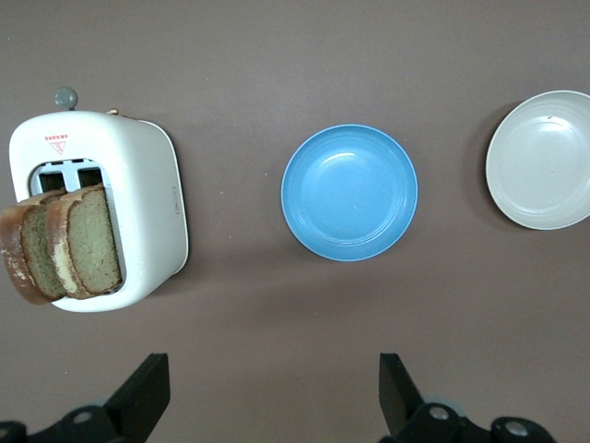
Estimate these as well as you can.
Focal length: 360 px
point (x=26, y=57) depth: 505 mm.
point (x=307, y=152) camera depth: 516 mm.
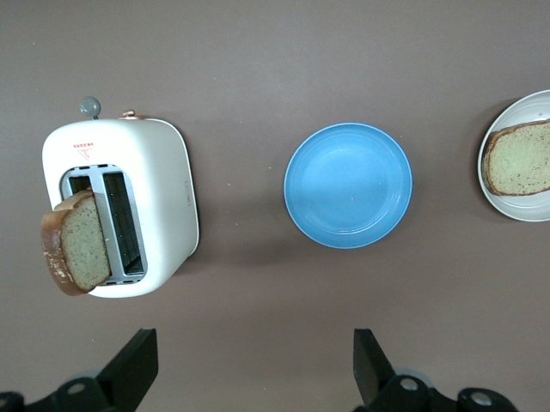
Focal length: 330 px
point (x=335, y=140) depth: 514 mm.
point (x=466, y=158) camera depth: 523 mm.
